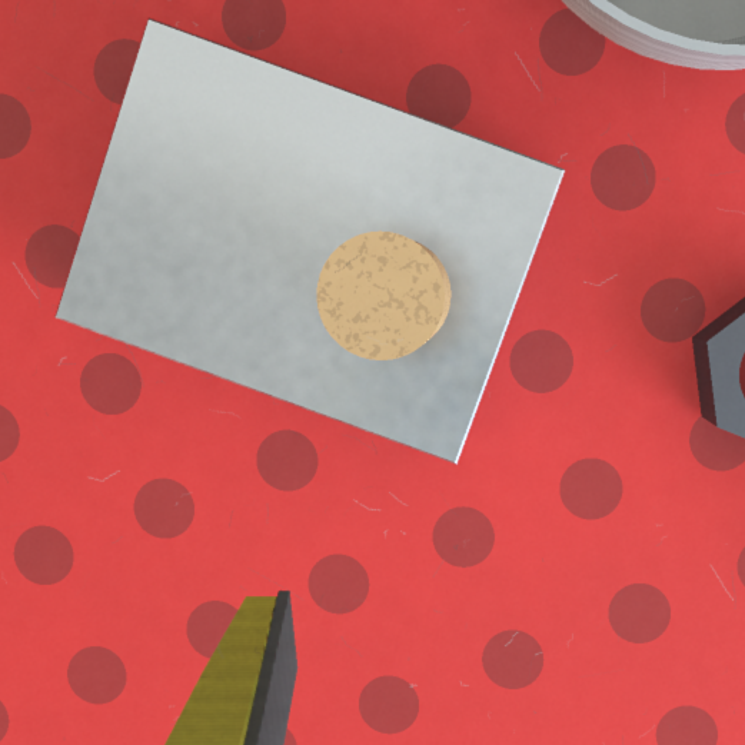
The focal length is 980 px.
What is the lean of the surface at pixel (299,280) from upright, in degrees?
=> 90
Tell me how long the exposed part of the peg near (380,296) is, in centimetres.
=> 2.8
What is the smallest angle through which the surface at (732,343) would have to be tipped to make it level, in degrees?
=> 0
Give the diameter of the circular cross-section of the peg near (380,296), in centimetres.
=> 2.8
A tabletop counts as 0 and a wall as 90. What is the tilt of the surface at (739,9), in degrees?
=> 0
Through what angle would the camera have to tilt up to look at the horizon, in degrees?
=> 81
